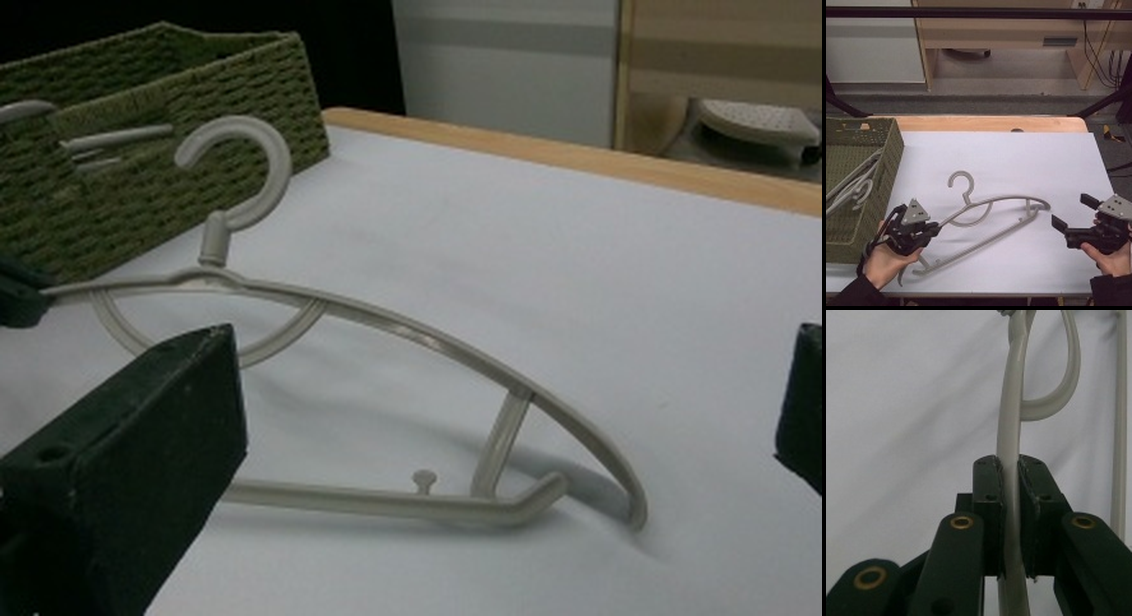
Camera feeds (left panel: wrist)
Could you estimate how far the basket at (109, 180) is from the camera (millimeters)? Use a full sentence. The camera is separated from the basket at (109, 180) by 451 mm.
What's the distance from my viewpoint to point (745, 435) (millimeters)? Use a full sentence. The scene depth at point (745, 435) is 247 mm.
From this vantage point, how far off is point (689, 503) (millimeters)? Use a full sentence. From where the picture was taken, point (689, 503) is about 226 mm away.
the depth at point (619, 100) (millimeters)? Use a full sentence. From the lens, point (619, 100) is about 1416 mm away.
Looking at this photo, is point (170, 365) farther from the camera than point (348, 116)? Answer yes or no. No.
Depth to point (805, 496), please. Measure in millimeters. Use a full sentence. Seen from the camera, point (805, 496) lies at a depth of 219 mm.
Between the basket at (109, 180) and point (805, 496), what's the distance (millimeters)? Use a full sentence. The basket at (109, 180) and point (805, 496) are 493 mm apart.
